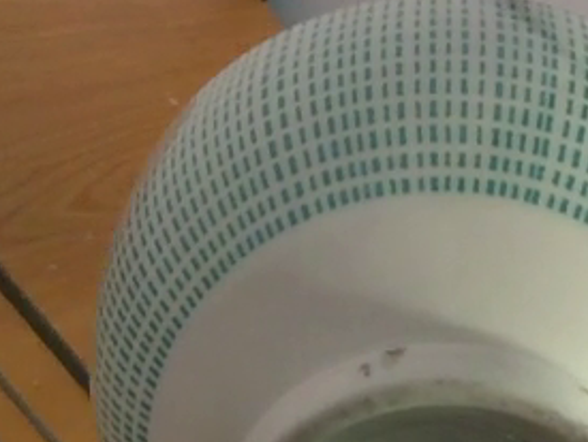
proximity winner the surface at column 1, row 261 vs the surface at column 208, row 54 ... The surface at column 1, row 261.
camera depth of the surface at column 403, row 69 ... 4 inches.
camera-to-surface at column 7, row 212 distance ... 21 inches.
